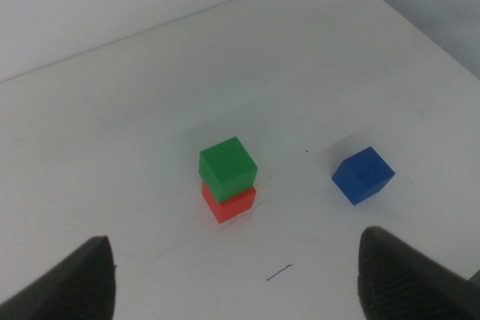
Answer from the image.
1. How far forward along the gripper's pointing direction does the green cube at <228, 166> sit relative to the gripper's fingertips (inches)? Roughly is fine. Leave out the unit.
12
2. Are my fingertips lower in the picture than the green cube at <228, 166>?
Yes.
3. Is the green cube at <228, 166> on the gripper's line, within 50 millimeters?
No.
